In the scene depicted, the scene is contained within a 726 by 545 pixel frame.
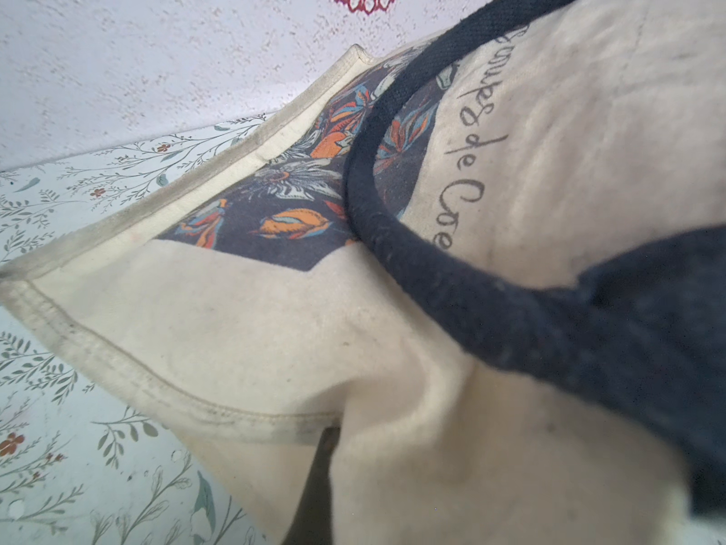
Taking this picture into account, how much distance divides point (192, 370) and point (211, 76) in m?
0.455

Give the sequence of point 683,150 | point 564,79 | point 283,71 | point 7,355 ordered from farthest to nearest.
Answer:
point 283,71 → point 7,355 → point 564,79 → point 683,150

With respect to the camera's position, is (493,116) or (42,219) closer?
(493,116)

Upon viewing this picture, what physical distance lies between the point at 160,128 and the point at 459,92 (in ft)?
1.504

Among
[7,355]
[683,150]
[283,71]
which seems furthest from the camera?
[283,71]

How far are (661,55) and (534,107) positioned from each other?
0.100ft

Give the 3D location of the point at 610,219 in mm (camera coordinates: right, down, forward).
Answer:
(54, -11, 67)

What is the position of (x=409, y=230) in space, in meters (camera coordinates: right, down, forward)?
(0.014, -0.012, 0.095)

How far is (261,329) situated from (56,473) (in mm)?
224

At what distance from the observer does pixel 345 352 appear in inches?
3.29

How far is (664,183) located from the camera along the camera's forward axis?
0.064 meters

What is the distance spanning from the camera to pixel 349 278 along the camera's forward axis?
0.096 m

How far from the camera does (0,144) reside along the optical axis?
14.79 inches

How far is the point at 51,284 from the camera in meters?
0.107

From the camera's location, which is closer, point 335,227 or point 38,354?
point 335,227

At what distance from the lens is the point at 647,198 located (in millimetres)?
64

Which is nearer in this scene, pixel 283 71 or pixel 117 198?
pixel 117 198

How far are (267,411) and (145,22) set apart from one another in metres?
0.471

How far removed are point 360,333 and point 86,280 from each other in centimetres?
10.4

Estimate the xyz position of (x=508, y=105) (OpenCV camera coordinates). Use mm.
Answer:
(53, -58, 113)

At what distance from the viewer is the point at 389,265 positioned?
0.092m

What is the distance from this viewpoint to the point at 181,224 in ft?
0.430

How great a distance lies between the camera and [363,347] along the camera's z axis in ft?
0.274
